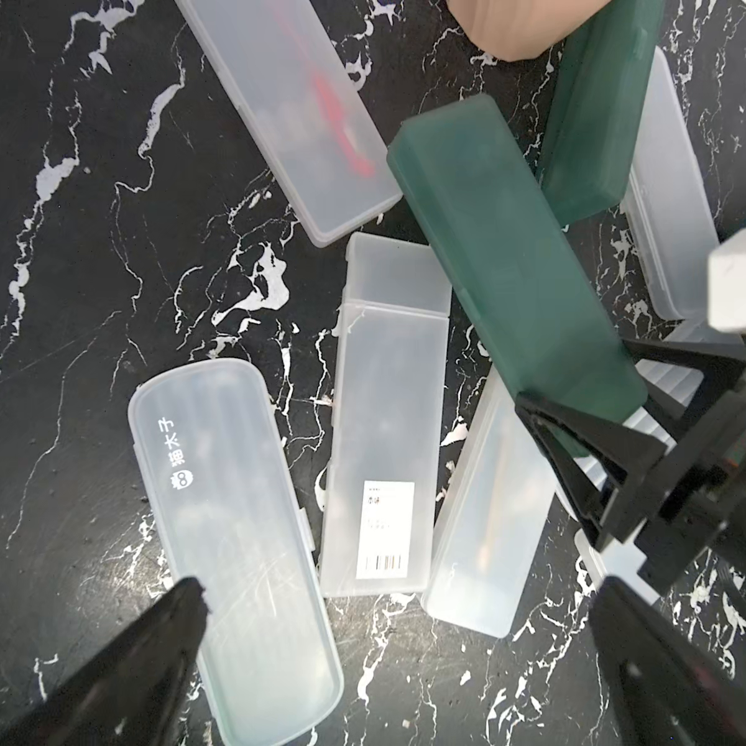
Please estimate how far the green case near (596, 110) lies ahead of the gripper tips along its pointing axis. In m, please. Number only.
0.257

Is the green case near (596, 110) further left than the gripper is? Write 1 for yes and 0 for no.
0

